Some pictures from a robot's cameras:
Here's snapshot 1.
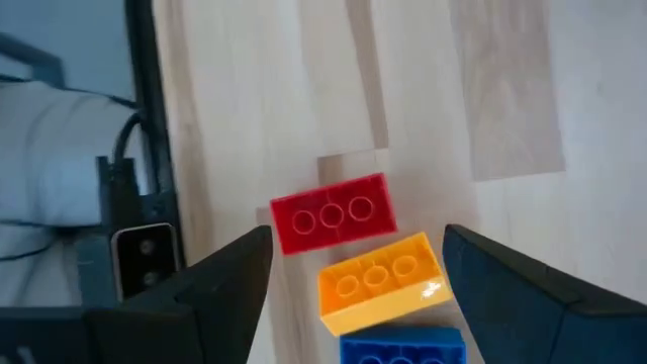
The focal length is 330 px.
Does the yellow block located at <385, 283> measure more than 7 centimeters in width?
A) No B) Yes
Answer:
A
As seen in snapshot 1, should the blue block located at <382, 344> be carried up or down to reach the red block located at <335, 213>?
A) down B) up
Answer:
B
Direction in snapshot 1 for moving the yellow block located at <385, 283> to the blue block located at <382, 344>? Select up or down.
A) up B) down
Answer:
B
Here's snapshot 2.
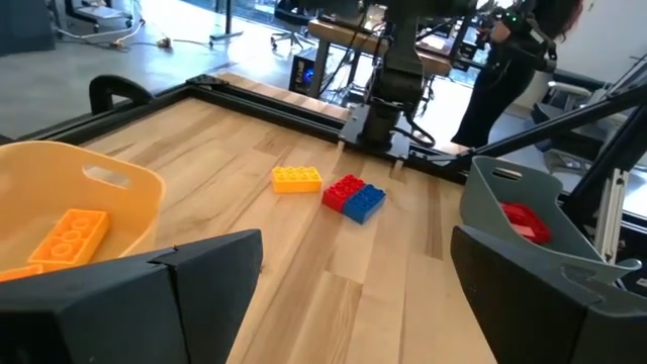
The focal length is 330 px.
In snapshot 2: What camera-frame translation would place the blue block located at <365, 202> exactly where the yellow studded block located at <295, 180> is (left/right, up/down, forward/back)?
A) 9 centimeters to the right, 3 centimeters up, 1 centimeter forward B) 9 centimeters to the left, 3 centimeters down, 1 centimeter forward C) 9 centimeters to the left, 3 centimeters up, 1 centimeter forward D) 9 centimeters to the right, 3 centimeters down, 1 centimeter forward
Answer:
C
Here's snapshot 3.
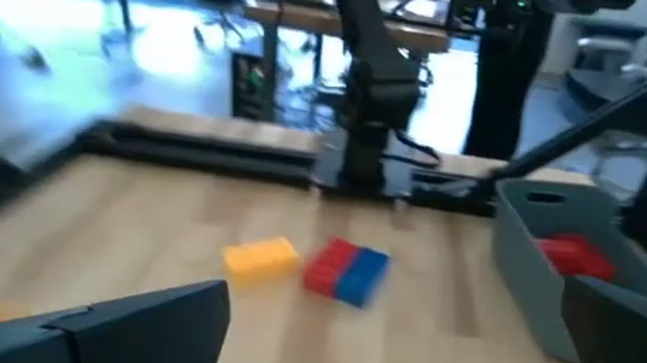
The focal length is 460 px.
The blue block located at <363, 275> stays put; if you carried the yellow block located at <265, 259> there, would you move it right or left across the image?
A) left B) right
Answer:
B
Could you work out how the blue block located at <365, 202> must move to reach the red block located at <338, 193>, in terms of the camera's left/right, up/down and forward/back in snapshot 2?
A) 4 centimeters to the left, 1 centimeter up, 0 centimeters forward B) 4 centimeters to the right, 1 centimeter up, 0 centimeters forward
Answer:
A
